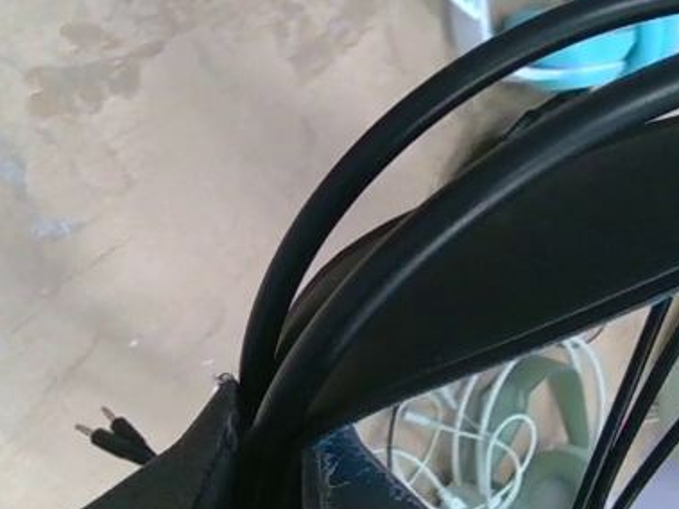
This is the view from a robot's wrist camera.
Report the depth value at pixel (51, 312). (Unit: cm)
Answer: about 40.4 cm
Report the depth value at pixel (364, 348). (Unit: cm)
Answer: about 11.2 cm
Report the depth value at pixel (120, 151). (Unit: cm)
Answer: about 39.9 cm
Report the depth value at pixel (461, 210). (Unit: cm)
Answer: about 10.9 cm
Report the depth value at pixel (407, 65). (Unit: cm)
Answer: about 50.4 cm
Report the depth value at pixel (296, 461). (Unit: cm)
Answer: about 11.3 cm
